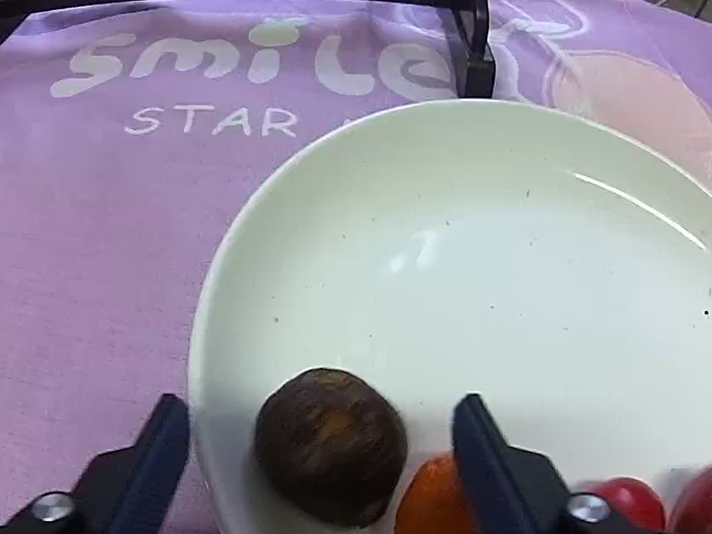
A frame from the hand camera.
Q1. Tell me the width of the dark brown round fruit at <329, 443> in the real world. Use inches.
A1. 1.6

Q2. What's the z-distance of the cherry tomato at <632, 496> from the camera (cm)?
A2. 11.9

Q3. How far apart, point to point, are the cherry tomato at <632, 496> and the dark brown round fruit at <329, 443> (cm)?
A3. 8.8

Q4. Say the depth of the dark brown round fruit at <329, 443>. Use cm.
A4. 12.7

